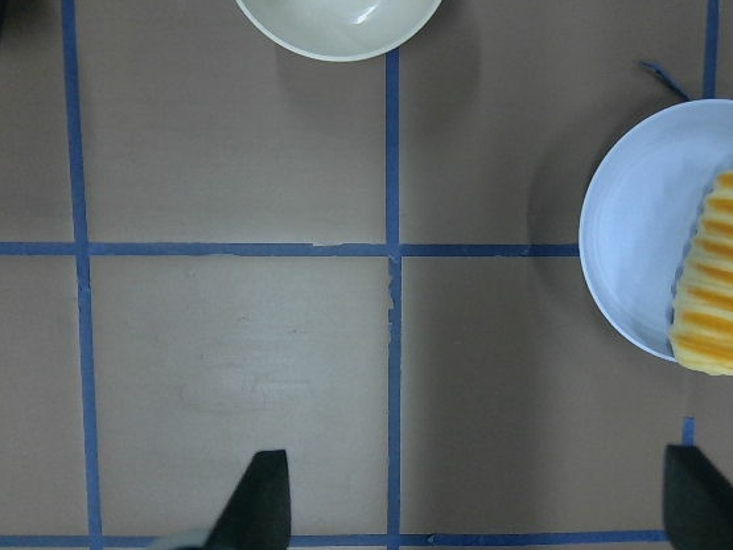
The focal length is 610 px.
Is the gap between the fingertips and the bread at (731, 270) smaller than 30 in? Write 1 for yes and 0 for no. 1
